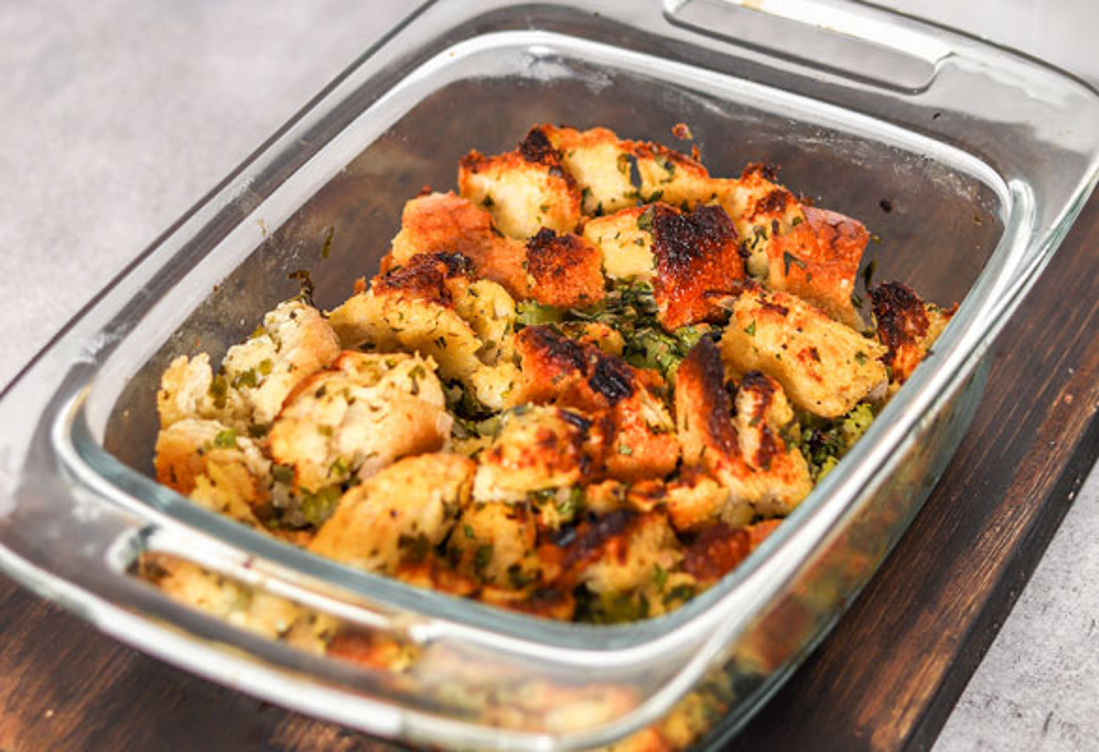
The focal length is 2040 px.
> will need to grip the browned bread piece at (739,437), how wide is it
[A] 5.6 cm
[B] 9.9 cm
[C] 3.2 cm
[C]
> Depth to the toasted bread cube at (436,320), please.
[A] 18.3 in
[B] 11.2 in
[A]
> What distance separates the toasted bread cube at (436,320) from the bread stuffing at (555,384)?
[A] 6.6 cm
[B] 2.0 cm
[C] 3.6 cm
[C]
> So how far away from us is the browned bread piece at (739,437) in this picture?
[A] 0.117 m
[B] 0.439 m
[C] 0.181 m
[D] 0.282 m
[B]
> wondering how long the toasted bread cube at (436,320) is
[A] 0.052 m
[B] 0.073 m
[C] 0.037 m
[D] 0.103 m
[C]
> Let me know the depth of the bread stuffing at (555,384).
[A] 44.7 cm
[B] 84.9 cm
[A]
